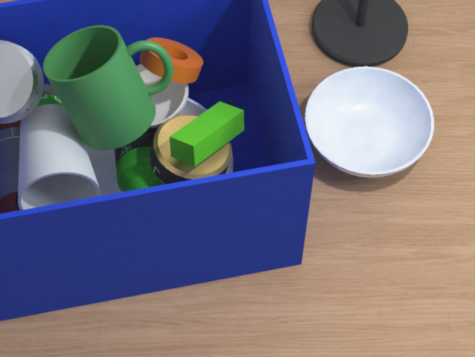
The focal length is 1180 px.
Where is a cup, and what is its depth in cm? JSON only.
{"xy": [51, 156], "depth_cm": 119.8}
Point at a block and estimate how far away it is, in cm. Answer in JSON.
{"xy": [206, 133], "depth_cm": 121.8}
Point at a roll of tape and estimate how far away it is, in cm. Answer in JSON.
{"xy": [179, 59], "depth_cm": 127.8}
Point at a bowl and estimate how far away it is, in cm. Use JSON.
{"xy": [369, 121], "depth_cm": 143.9}
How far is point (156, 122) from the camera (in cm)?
131.4
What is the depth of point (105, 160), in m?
1.40
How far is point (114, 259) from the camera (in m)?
1.24
